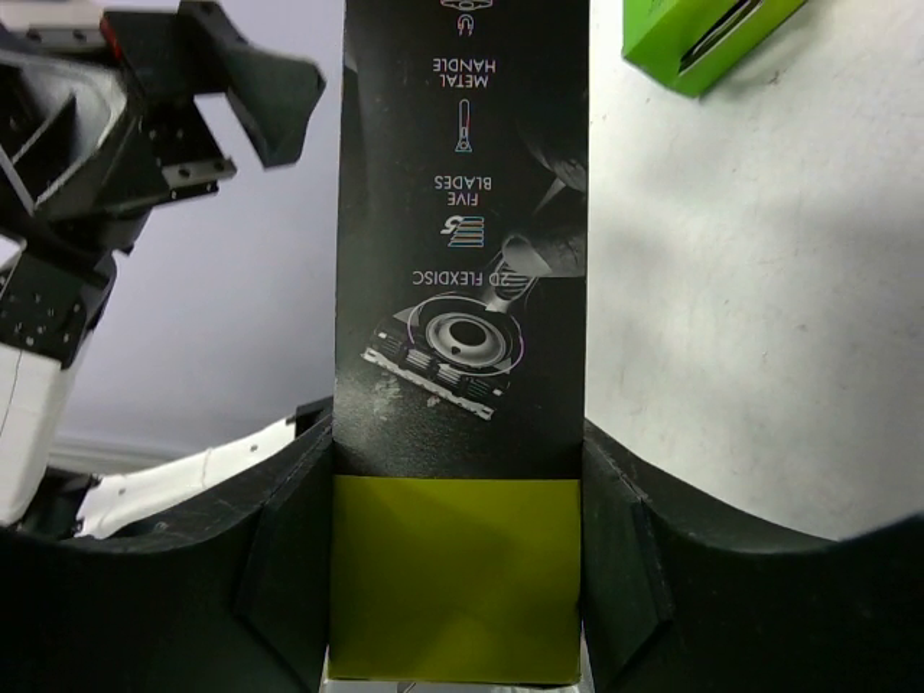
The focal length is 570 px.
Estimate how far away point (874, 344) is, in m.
0.21
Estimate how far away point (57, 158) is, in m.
0.23
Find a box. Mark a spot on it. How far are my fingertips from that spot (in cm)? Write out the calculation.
Where the fingertips would meet: at (448, 416), depth ≈ 14.9 cm
Box: at (464, 230), depth ≈ 12.1 cm
Forward = object depth − fingertip depth = 12.1 − 14.9 = -2.8 cm
Right of the fingertips ≈ 0.4 cm
Down from the fingertips ≈ -4.3 cm
Total distance = √(forward² + right² + down²) = √((-2.8)² + 0.4² + (-4.3)²) = 5.1 cm
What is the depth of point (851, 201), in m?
0.23
